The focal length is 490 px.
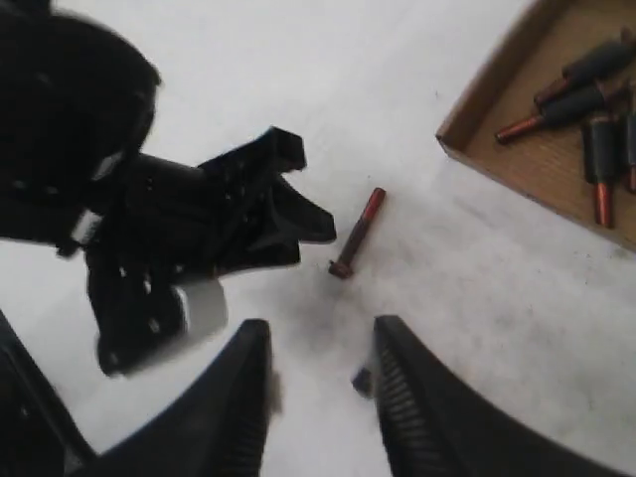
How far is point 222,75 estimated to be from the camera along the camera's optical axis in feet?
1.515

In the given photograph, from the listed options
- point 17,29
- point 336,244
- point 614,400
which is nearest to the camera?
point 17,29

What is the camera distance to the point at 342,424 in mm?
346

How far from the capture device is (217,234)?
25.5 cm

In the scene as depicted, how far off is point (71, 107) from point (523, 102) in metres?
0.287

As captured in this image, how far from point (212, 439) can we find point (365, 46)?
38.1cm

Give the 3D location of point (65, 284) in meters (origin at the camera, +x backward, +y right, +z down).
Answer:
(-0.488, -0.253, 0.068)

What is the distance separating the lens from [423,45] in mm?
383

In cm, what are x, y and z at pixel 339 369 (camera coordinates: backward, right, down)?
(-35.5, 1.5, 11.1)

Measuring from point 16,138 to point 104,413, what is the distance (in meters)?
0.343

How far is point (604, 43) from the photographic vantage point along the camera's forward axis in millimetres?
327

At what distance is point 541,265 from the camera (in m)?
0.315

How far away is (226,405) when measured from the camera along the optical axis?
3.07 inches

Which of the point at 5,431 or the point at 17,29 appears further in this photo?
the point at 5,431

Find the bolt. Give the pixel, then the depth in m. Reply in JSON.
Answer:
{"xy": [358, 234], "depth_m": 0.361}

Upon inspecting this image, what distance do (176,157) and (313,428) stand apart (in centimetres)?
27.1

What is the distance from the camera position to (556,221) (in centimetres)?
31.7

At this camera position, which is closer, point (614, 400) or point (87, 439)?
point (614, 400)
